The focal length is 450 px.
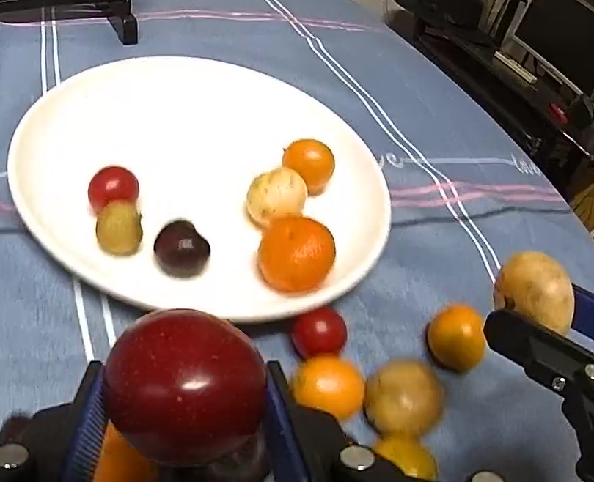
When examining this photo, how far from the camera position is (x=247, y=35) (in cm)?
49.1

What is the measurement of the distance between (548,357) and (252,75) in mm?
322

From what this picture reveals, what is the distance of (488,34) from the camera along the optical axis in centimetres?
131.0

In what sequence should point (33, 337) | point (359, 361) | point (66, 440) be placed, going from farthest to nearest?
point (359, 361)
point (33, 337)
point (66, 440)

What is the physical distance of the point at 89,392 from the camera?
0.089m

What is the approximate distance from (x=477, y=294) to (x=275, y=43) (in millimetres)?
353

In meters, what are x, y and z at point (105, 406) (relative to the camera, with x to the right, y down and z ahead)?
(-0.044, 0.040, 0.095)

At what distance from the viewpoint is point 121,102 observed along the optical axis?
1.073 feet

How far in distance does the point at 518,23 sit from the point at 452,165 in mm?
1366

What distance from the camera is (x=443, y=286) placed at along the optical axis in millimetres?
318

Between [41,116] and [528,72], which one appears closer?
[41,116]

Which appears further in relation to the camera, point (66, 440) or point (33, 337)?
point (33, 337)

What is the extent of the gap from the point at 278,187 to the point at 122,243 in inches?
3.87

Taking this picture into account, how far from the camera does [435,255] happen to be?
0.337 m

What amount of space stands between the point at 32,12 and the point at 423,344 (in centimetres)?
54.9

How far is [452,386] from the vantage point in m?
0.263

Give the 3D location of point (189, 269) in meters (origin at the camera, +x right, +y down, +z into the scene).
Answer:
(-0.058, 0.015, 0.238)

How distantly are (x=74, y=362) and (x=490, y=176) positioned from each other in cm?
41.7

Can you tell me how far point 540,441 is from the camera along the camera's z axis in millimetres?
256

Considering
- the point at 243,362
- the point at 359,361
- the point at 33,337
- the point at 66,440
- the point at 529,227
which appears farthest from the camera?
the point at 529,227

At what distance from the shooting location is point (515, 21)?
4.599 feet

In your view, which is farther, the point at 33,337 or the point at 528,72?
the point at 528,72

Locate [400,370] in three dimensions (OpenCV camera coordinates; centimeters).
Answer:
(5.7, 6.7, 22.9)
